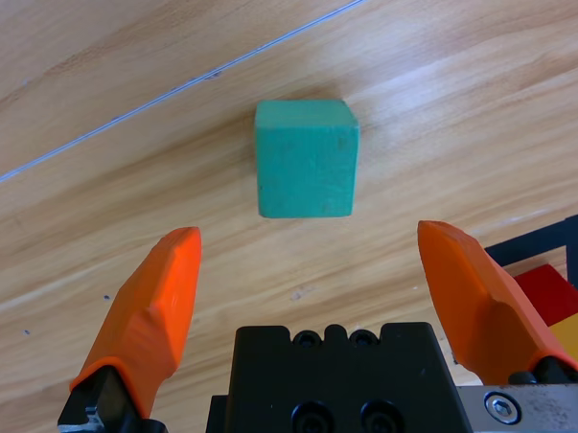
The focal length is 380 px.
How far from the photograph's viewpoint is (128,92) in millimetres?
171

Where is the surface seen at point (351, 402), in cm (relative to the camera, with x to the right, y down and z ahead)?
(1.1, 3.2, 6.4)

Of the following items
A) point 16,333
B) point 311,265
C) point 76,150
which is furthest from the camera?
point 16,333

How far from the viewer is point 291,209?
6.24 inches

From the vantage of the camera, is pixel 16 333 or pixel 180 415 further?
pixel 180 415

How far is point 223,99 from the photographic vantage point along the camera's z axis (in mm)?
174

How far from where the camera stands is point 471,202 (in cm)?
20.8

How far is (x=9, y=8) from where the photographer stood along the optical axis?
15.2cm

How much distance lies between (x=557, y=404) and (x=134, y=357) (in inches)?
3.41

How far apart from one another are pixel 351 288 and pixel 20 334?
222 mm

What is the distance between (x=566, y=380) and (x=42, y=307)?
0.881ft

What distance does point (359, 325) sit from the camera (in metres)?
0.256

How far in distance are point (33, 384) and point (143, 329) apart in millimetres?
257

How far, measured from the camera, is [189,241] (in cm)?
12.6

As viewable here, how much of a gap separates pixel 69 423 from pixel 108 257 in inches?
6.41

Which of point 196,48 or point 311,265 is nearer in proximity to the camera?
point 196,48

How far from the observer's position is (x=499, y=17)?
16.1 centimetres

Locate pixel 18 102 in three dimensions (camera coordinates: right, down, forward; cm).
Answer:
(-12.4, -5.2, 17.1)

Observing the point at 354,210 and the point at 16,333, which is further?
the point at 16,333

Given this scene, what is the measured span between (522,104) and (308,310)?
16.7 cm

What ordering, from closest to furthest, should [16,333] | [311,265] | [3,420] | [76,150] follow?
1. [76,150]
2. [311,265]
3. [16,333]
4. [3,420]

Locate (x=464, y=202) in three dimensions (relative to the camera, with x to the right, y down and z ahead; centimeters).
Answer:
(9.7, -0.8, 20.8)

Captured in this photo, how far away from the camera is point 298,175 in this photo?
0.151m
